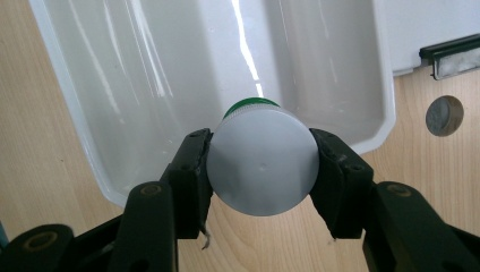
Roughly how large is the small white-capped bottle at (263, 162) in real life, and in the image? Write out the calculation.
Physical size ≈ 4.0 cm
Edge pixels: (214, 132), (310, 190)
Apparent size = √((310 − 214)² + (190 − 132)²) = 112 px
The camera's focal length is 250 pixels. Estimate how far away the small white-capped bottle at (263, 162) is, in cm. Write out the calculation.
Distance from the camera = focal length × physical size / apparent size = 250 × 4.0 / 112 = 8.9 cm
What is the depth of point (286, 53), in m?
0.26
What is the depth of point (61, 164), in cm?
25.3
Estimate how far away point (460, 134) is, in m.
0.30
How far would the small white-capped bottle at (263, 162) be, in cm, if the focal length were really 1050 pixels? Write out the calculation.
Distance from the camera = focal length × physical size / apparent size = 1050 × 4.0 / 112 = 37.5 cm
